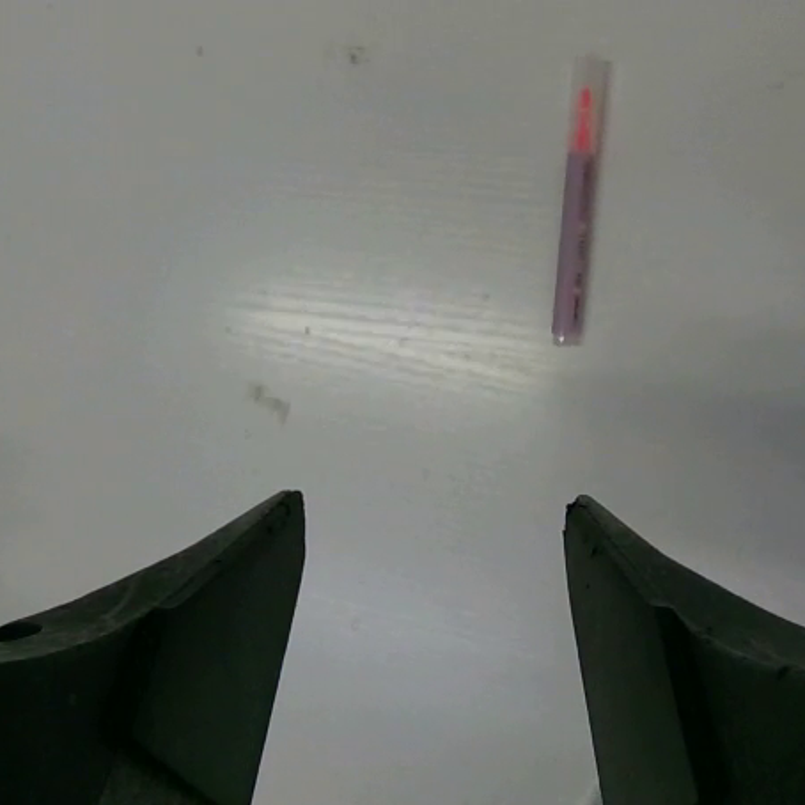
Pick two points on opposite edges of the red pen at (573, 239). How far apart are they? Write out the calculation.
Actual size ≈ 12.1 cm
Endpoints: (563, 345), (592, 57)
Apparent size = sqrt((592 - 563)^2 + (345 - 57)^2) = 289 px
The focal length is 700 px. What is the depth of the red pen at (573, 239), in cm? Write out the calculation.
Distance from the camera = focal length * actual size / apparent size = 700 * 12.1 / 289 = 29.3 cm
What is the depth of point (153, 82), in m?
0.34
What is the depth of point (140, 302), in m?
0.36
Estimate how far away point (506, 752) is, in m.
0.34
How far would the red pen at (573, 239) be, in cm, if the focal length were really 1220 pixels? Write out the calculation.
Distance from the camera = focal length * actual size / apparent size = 1220 * 12.1 / 289 = 51.1 cm
